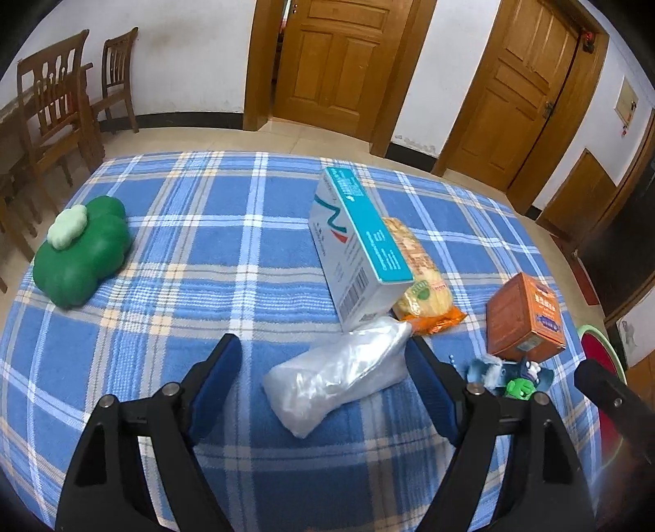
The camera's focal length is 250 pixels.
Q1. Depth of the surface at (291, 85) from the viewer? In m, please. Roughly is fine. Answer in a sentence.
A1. The depth of the surface at (291, 85) is 1.47 metres.

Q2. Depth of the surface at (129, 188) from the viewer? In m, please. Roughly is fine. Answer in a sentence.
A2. The depth of the surface at (129, 188) is 0.18 metres.

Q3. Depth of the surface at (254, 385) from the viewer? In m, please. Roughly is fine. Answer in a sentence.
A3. The depth of the surface at (254, 385) is 0.11 metres.

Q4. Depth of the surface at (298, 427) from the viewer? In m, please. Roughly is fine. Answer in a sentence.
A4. The depth of the surface at (298, 427) is 0.09 metres.

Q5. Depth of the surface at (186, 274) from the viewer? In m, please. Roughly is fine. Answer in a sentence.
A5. The depth of the surface at (186, 274) is 0.14 metres.

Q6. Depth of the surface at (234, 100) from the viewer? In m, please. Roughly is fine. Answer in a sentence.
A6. The depth of the surface at (234, 100) is 1.32 metres.

